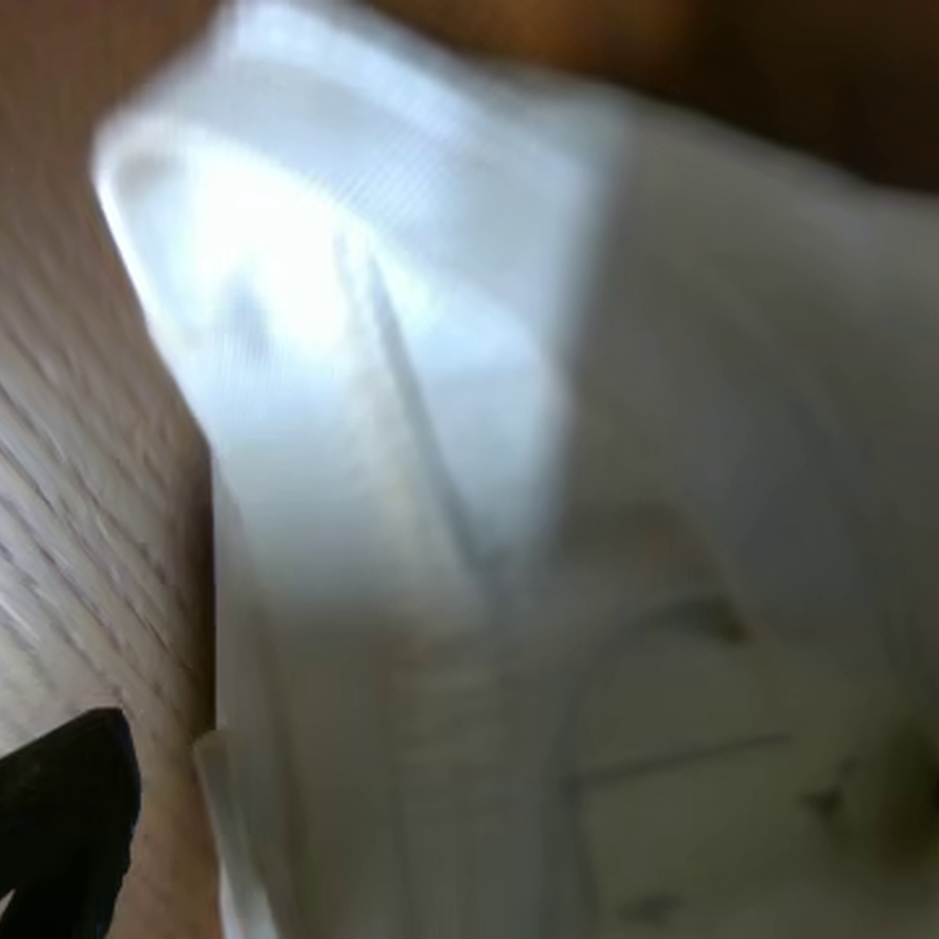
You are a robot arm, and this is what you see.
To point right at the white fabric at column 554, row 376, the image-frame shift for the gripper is up.
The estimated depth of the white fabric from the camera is 11 centimeters.
